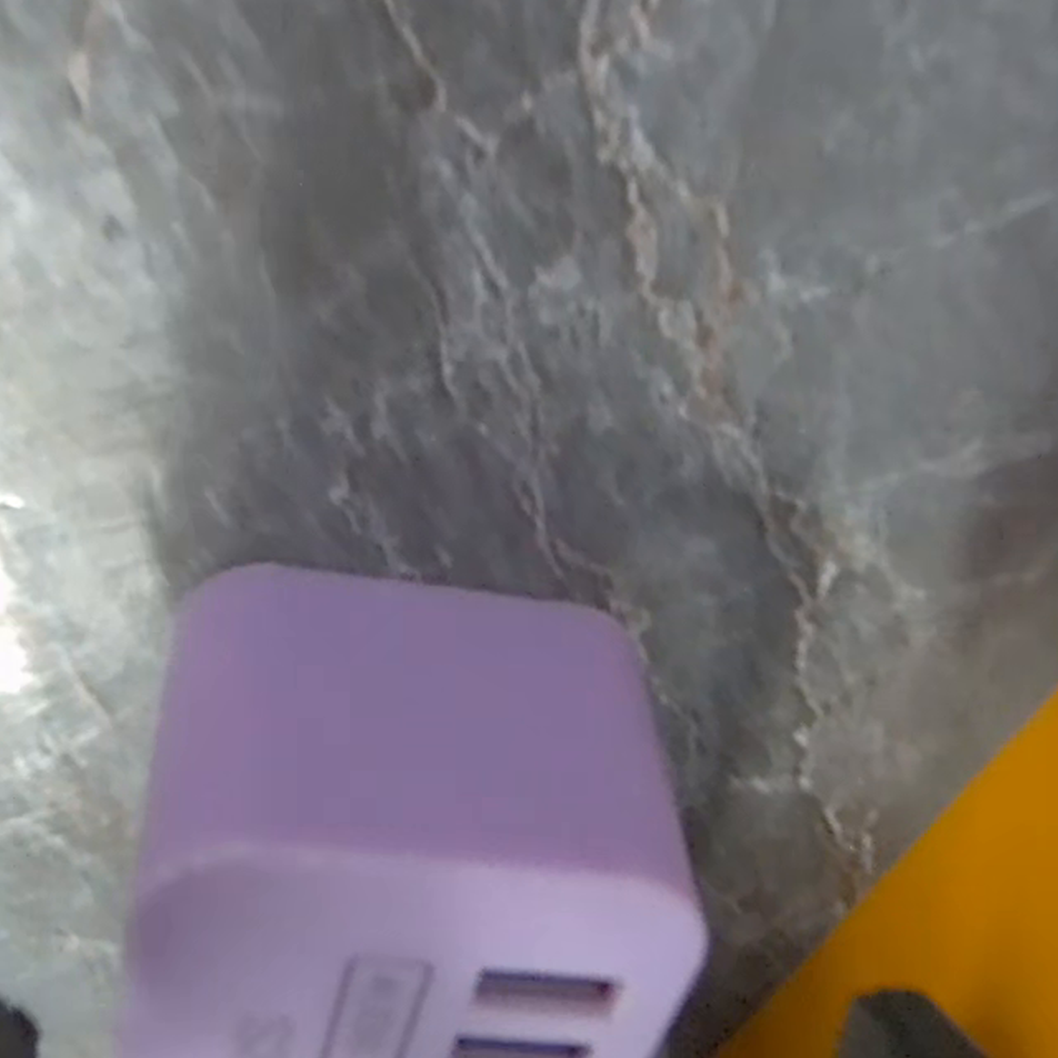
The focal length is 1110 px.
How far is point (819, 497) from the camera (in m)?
0.11
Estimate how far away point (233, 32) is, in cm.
8.3
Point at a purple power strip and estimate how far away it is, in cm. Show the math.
Position in the image: (420, 911)
Edge pixels: (132, 908), (694, 972)
Span in pixels = sqrt((694 - 132)^2 + (972 - 908)^2) = 566 px
Physical span: about 4.7 cm
Depth = focal length * physical span / span in pixels = 1110 * 4.7 / 566 = 9.2 cm
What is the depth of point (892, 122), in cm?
8.9
